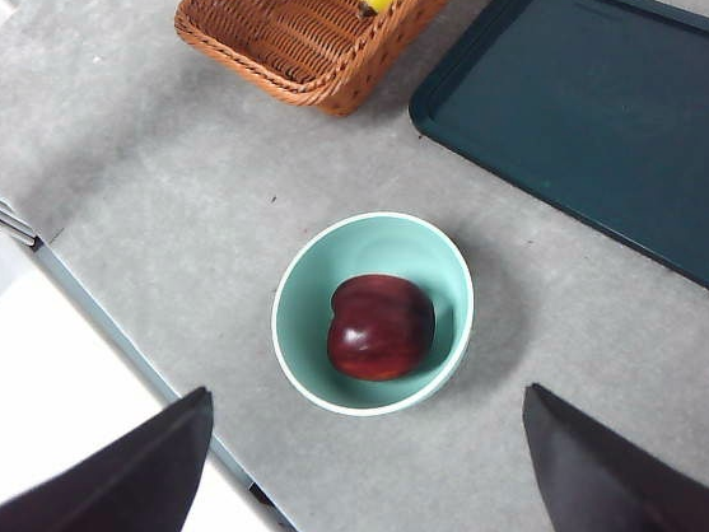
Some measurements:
1. Compute the depth of the plum @ 379,327 in camera coordinates.
A) 48.1 cm B) 32.1 cm C) 72.0 cm D) 21.4 cm
B) 32.1 cm
2. is pixel 397,386 further away than 40 cm from cam
A) Yes B) No
B) No
3. Tell me whether pixel 139,270 is closer to the camera than pixel 617,141.
A) No B) Yes
A) No
4. Say whether pixel 696,322 sits closer to the lens than pixel 56,322 does.
A) No B) Yes
B) Yes
5. Pixel 280,87 is how far from the camera?
A) 40.6 cm B) 60.9 cm
A) 40.6 cm
6. How much distance lies between pixel 139,270 and the plum @ 379,327, point to point?
A) 49.1 cm B) 11.5 cm C) 5.6 cm D) 23.8 cm
D) 23.8 cm
7. Pixel 280,87 to pixel 617,141, how far?
A) 39.8 cm B) 22.9 cm C) 13.2 cm
B) 22.9 cm
